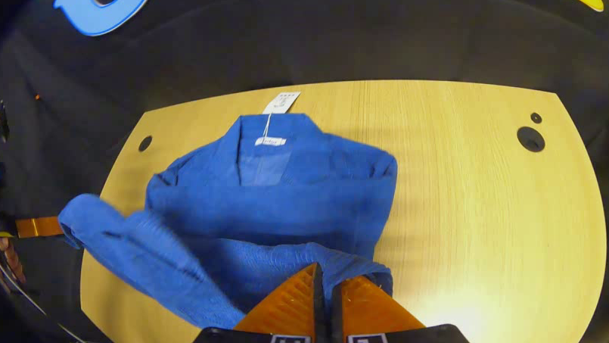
> What's the camera depth reading for the blue knit jacket at (272, 198)?
33.4 centimetres
> Estimate, in the real 3D scene, the distance from the surface at (178, 207) to the blue knit jacket at (272, 198).
17.1 centimetres
> What is the depth value of the surface at (277, 219)?
31.4 centimetres
> Does the surface at (118, 122) fall at a range of less than 100 centimetres from the camera?
yes
> Looking at this photo, what's the depth of the surface at (203, 38)?
37.8 centimetres
> Estimate the distance between the camera and the surface at (405, 115).
36.8 centimetres
